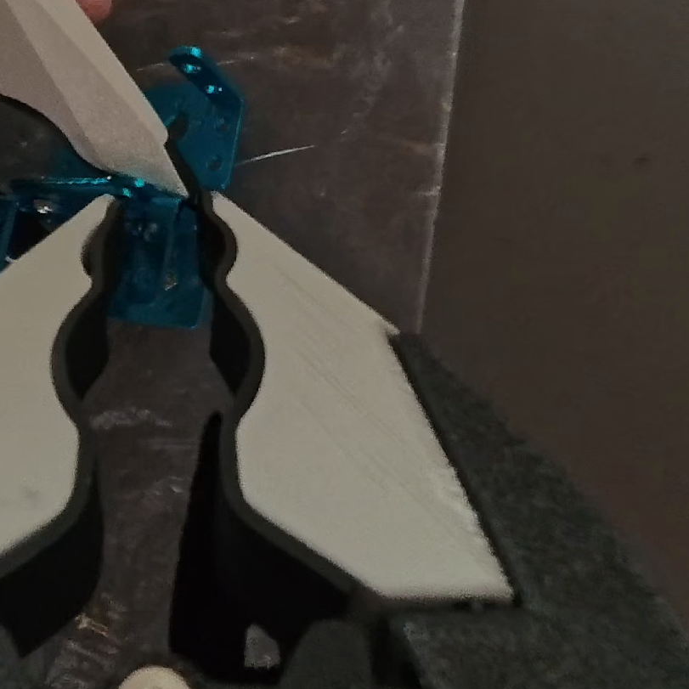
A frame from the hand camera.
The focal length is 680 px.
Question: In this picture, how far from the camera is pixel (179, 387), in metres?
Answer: Roughly 0.183m from the viewpoint.

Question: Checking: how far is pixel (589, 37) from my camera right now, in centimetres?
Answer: The camera is 15.9cm from pixel (589, 37).

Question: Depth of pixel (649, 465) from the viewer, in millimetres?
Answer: Approximately 163mm.

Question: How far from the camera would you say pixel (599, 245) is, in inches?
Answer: Approximately 6.4in.

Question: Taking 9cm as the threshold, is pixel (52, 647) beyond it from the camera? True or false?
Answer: True

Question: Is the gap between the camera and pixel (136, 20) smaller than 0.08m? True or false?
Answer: False

